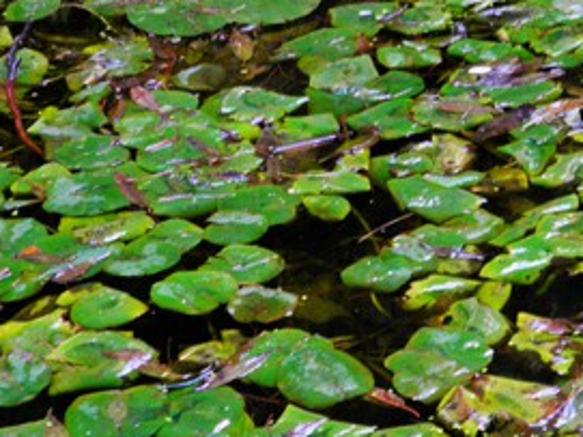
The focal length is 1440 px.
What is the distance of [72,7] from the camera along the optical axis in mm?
2737

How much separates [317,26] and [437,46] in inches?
9.7

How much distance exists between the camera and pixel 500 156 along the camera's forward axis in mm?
2126

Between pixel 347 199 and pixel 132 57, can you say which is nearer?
pixel 347 199

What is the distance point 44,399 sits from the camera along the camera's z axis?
5.82 ft

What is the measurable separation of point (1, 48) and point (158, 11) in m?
0.29

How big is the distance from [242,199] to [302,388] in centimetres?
44

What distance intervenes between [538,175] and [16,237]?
75 cm

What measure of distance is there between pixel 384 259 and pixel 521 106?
1.47 ft

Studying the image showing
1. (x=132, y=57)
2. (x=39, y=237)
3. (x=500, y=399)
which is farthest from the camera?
(x=132, y=57)

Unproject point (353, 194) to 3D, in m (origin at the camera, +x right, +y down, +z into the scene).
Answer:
(0.09, -0.03, 2.08)

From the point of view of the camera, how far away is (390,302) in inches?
73.3

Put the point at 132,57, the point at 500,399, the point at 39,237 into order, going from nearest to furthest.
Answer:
the point at 500,399 → the point at 39,237 → the point at 132,57

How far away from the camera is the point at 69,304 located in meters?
1.91

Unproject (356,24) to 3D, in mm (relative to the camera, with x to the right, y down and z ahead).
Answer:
(114, -341, 2529)

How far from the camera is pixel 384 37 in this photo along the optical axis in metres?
2.50

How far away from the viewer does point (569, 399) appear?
1.65 meters

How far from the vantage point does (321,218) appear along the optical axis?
6.67 ft

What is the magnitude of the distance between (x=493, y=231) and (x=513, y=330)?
0.22m

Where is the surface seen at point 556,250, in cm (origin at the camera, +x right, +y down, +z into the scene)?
(35, 4, 189)

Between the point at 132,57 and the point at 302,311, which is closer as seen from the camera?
the point at 302,311

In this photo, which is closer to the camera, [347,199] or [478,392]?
[478,392]

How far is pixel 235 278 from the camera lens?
192cm
